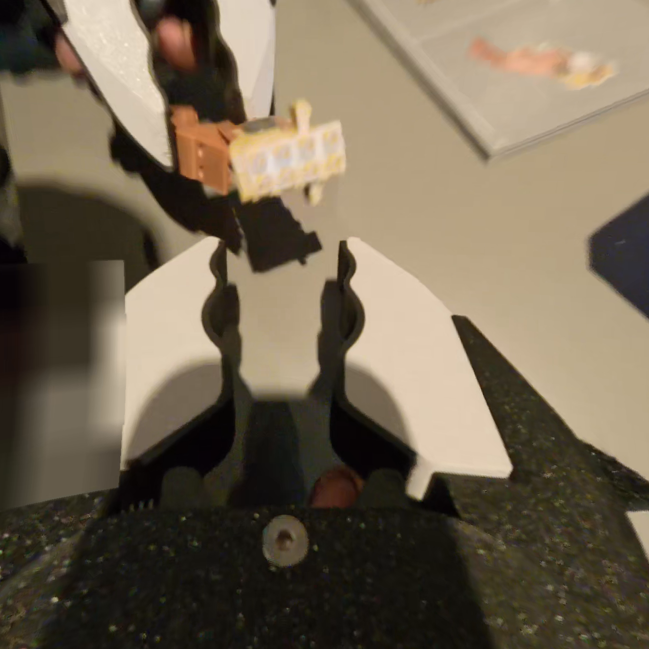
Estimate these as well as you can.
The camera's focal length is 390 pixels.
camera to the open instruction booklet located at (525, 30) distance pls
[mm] 217
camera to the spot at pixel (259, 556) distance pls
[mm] 53
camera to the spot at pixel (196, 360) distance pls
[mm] 79
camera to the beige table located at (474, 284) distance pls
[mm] 180
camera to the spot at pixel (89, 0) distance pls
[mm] 111
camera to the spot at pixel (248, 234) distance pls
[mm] 193
